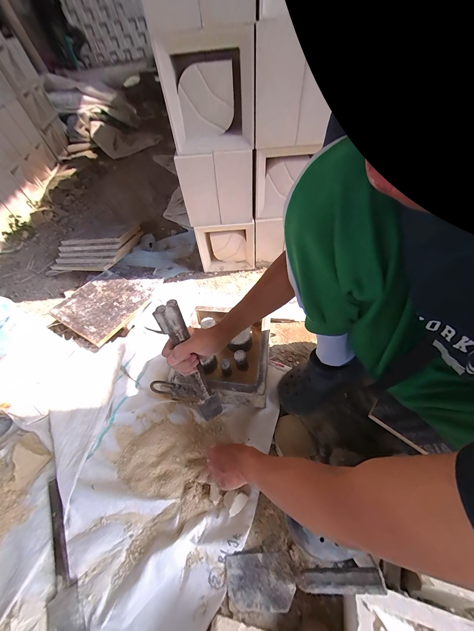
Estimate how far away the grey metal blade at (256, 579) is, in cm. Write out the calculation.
Endpoints: (226, 583), (295, 584)
True size ≈ 12.4 cm
Apparent size = √((295 − 226)² + (584 − 583)²) = 69 px
Focal length ≈ 230 px
Depth = focal length × true size / apparent size = 230 × 12.4 / 69 = 41.3 cm
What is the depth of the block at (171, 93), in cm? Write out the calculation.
Endpoints: (202, 29), (202, 152)
True size ≈ 29.3 cm
Apparent size = 152 − 29 = 123 px
Depth = focal length × true size / apparent size = 230 × 29.3 / 123 = 54.8 cm
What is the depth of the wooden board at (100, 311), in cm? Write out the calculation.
Endpoints: (77, 334), (152, 269)
True size ≈ 35.7 cm
Apparent size = √((152 − 77)² + (334 − 269)²) = 99 px
Depth = focal length × true size / apparent size = 230 × 35.7 / 99 = 82.9 cm
